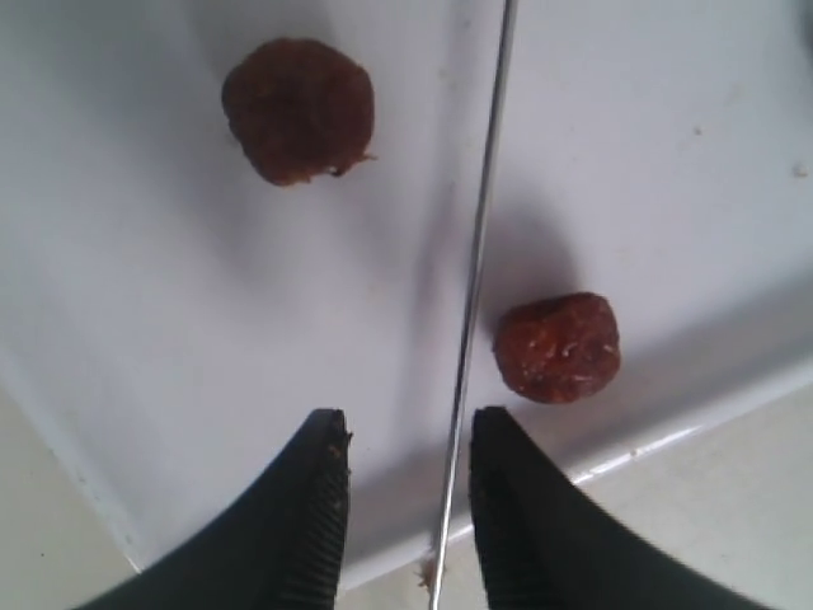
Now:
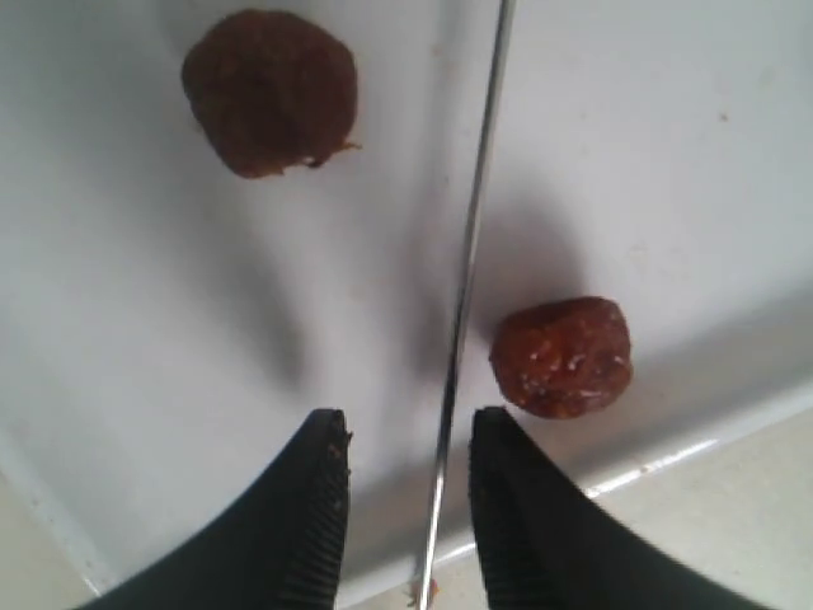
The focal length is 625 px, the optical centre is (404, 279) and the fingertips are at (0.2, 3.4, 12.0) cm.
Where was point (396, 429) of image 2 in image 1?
[410, 415]
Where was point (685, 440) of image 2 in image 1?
[671, 425]
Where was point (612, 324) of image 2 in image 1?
[602, 316]
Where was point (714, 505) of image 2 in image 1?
[700, 488]
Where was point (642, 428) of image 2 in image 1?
[631, 411]
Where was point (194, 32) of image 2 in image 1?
[231, 57]
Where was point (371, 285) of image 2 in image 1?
[387, 282]
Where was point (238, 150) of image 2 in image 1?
[272, 162]
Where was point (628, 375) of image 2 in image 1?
[616, 362]
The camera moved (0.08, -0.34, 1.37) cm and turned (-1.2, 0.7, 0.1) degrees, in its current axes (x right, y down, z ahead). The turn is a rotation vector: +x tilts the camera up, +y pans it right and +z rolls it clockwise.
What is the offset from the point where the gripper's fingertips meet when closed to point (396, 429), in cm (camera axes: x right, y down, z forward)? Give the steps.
In image 1: (410, 415)
Lens distortion: small
Without the rotation = (410, 415) rotated by (1.2, -0.7, -0.1) degrees = (403, 401)
Shift in y = 401 − 429 = -28 px
Pixels from centre = 401 − 279 = 122 px
Depth = (focal length × move down − pixels from centre × move ahead) / shift = (625 × (-0.34) − 122 × 1.37) / (-28) = (-212.5 − 167.14) / (-28) = -379.64 / (-28) = 13.6 cm
Right of the camera = (x − centre x) × depth / focal length = (396 − 404) × 13.6 / 625 = -0.2 cm
Down from the camera = (y − centre y) × depth / focal length = (429 − 279) × 13.6 / 625 = 3.3 cm
From the fingertips = (right, down, depth) − fingertips = (-0.2, 3.3, 13.6) − (0.2, 3.4, 12.0) = (-0.4, -0.1, 1.6) cm
Between the fingers? no
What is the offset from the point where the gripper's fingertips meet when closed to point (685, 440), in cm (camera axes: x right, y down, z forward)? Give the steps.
In image 1: (671, 425)
Lens distortion: small
Without the rotation = (671, 425) rotated by (1.2, -0.7, -0.1) degrees = (661, 410)
Shift in y = 410 − 440 = -30 px
Pixels from centre = 410 − 279 = 131 px
Depth = (focal length × move down − pixels from centre × move ahead) / shift = (625 × (-0.34) − 131 × 1.37) / (-30) = (-212.5 − 179.47) / (-30) = -391.97 / (-30) = 13.1 cm
Right of the camera = (x − centre x) × depth / focal length = (685 − 404) × 13.1 / 625 = 5.9 cm
Down from the camera = (y − centre y) × depth / focal length = (440 − 279) × 13.1 / 625 = 3.4 cm
From the fingertips = (right, down, depth) − fingertips = (5.9, 3.4, 13.1) − (0.2, 3.4, 12.0) = (5.7, 0.0, 1.1) cm
Between the fingers? no
